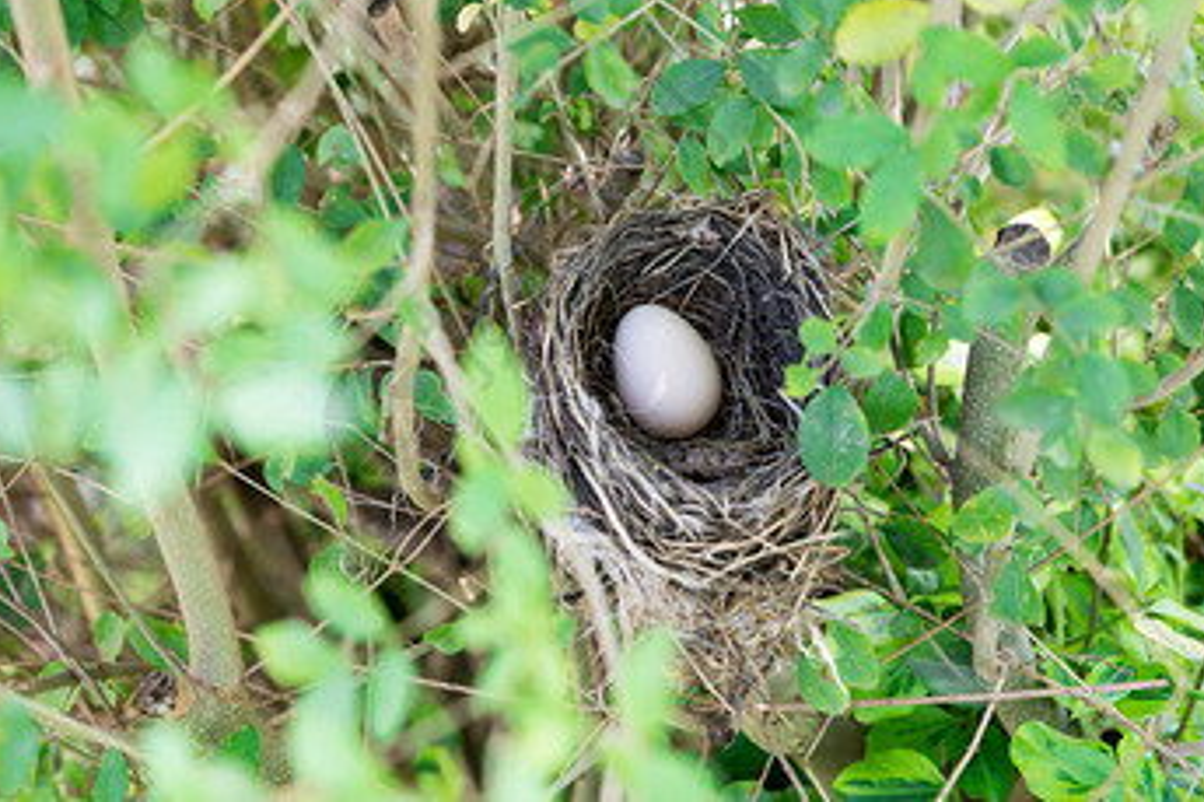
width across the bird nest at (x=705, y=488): 51 mm
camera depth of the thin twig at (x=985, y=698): 382 mm
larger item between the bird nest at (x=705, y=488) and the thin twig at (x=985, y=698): the bird nest
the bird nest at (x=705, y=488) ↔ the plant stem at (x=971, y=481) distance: 51 mm
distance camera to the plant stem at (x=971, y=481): 407 mm
